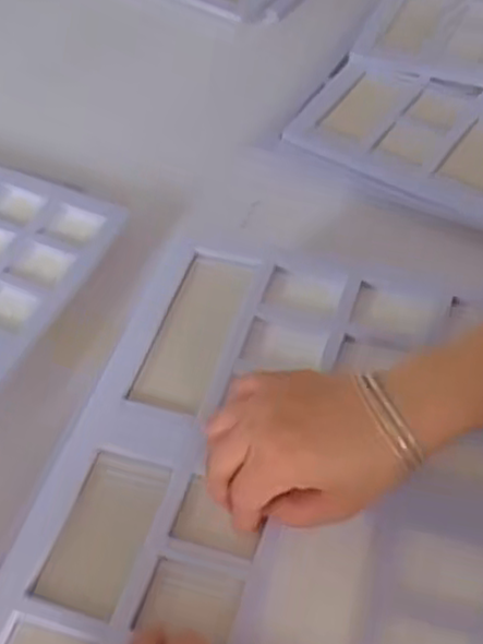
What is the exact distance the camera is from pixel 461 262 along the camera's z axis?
690 mm

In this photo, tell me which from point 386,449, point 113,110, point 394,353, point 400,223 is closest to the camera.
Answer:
point 386,449

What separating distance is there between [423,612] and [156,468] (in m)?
0.18

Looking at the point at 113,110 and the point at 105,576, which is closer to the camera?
the point at 105,576

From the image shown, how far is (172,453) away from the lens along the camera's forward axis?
485 millimetres

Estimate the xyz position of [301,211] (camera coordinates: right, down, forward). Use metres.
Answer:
(0.058, -0.106, 0.739)

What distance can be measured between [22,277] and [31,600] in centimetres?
31.6

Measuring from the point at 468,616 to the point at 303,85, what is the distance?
714mm

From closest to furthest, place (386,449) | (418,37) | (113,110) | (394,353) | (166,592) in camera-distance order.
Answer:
(386,449)
(166,592)
(394,353)
(418,37)
(113,110)

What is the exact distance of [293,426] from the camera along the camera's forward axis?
0.39 meters

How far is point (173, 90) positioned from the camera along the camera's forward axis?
3.344 feet

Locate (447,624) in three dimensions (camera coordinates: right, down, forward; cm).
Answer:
(11.1, 16.2, 40.6)

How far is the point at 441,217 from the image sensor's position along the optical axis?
690 mm

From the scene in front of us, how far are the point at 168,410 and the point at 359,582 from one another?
165mm

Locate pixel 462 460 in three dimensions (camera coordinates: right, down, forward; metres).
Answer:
(0.135, 0.084, 0.463)

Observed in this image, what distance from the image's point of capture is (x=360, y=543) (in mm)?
426

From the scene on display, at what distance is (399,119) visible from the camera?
0.75 metres

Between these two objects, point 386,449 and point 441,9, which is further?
point 441,9

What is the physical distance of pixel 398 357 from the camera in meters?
0.52

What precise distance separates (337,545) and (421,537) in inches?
1.91

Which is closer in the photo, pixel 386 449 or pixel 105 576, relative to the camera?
pixel 386 449

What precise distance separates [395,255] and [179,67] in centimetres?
45.3

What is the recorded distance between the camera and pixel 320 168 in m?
0.73
